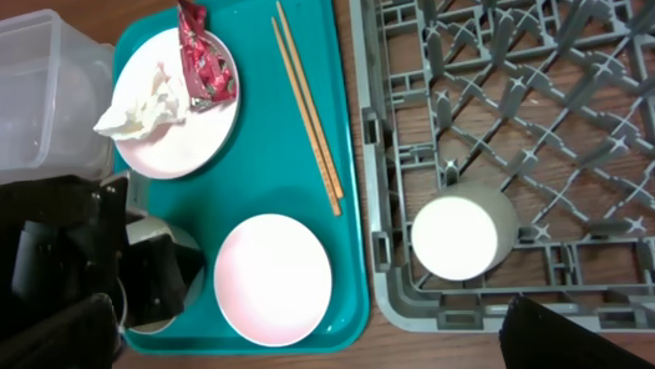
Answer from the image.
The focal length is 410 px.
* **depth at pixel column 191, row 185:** 471 millimeters
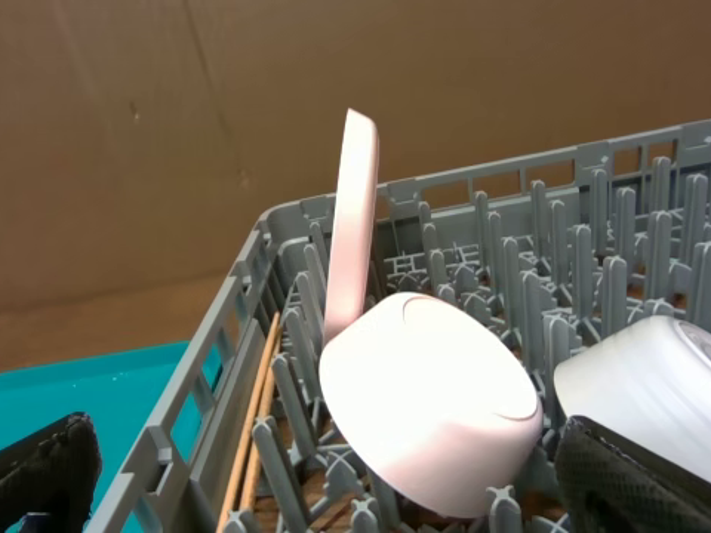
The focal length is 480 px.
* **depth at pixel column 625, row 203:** 418 millimeters
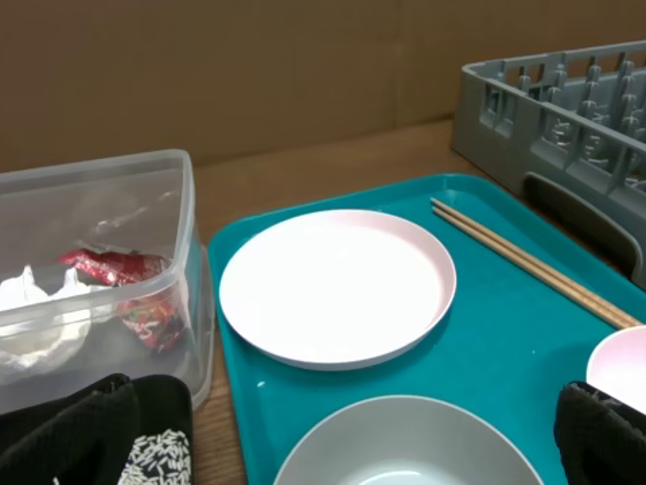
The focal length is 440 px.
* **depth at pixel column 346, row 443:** 224 millimeters
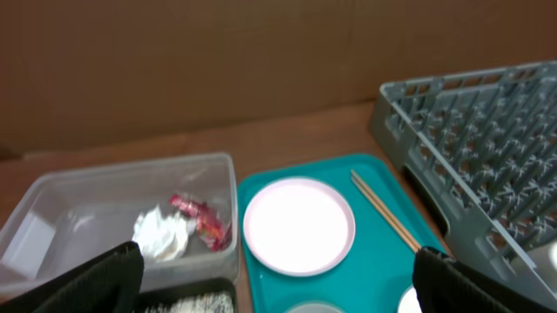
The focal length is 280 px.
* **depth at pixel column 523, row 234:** 459 millimeters
